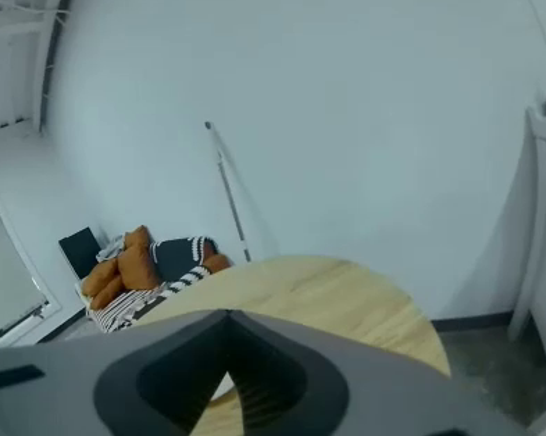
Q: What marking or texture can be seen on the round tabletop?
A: The tabletop has a light wood grain.
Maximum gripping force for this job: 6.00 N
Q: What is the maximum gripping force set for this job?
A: The maximum gripping force is 6.00 N.
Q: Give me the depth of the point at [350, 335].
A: 24.6 centimetres
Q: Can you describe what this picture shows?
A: A gripper is held over a round wooden table in a white-walled room, with a pole leaning on the wall and a pile of brown, black and striped cushions and fabric in the background.
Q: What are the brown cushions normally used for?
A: Resting or leaning on comfortably
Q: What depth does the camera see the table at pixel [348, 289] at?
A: 32.5 centimetres
